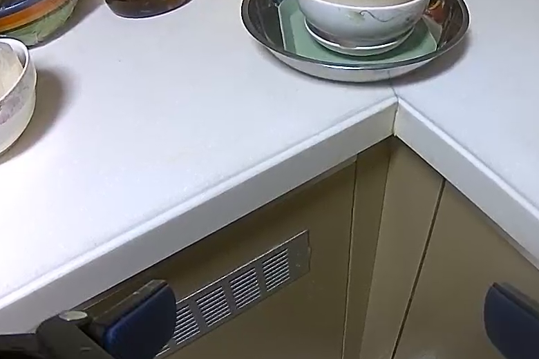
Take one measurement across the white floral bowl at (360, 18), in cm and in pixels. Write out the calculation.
Physical span ≈ 10.4 cm
Edge pixels: (299, 5), (422, 15)
Apparent span = √((422 - 299)² + (15 - 5)²) = 123 px
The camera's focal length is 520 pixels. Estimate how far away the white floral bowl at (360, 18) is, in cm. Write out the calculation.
Distance = focal length · physical span / apparent span = 520 · 10.4 / 123 = 44.0 cm
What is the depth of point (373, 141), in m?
0.452
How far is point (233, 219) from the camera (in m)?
0.400
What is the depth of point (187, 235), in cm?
37.8
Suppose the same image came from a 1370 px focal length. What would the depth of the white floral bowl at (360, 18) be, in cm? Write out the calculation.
Distance = focal length · physical span / apparent span = 1370 · 10.4 / 123 = 115.8 cm
